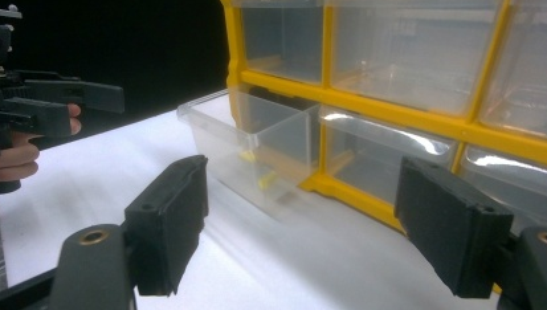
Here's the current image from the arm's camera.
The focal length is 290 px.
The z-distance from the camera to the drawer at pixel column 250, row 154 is 235 millimeters.
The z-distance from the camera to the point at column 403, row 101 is 224 millimeters.
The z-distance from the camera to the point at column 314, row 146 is 297 millimeters.
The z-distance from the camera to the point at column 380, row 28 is 220 millimeters.
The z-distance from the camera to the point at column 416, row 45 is 205 millimeters.
